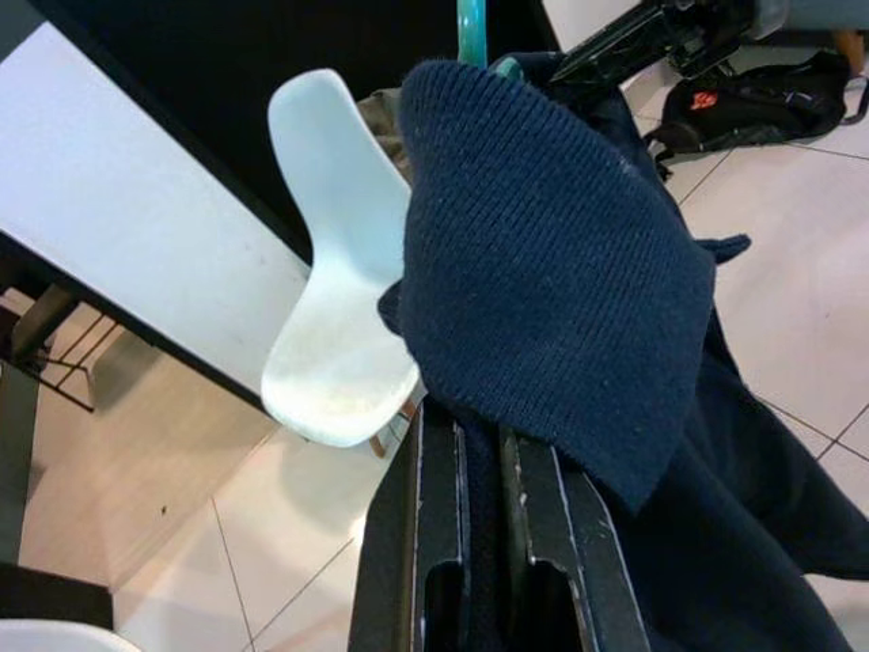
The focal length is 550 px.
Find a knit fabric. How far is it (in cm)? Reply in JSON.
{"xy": [557, 304], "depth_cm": 8.8}
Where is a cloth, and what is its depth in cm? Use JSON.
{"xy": [526, 203], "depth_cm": 8.7}
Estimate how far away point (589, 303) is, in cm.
8.9
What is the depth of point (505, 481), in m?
0.080
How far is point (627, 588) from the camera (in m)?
0.065
